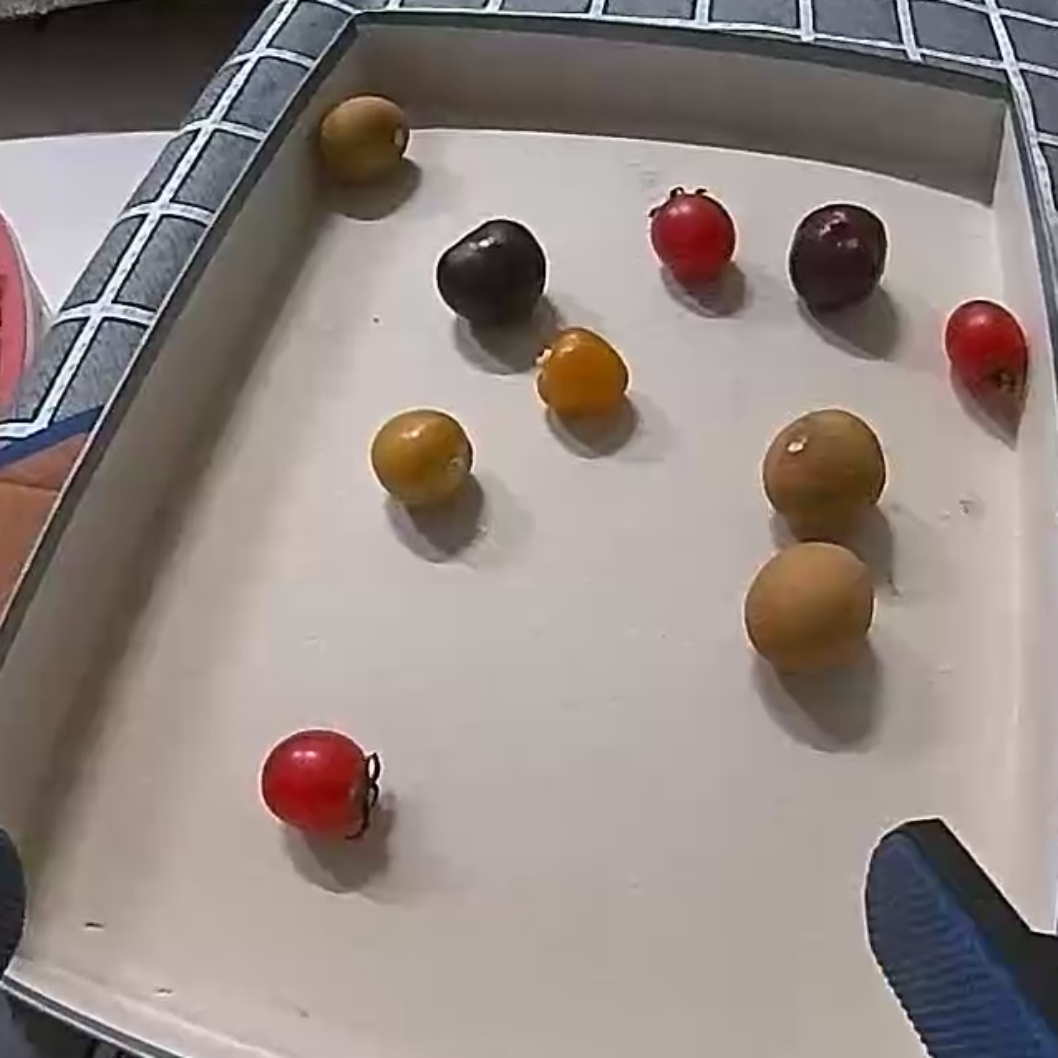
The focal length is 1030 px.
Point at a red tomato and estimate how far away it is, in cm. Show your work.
Location: (317, 778)
Opposite edges: (267, 756), (371, 808)
Span in pixels = √((371 - 267)² + (808 - 756)²) = 116 px
Real span ≈ 2.2 cm
Depth = focal length · real span / span in pixels = 1030 · 2.2 / 116 = 19.5 cm
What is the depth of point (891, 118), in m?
0.271
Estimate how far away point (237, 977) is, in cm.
18.7
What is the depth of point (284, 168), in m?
0.281
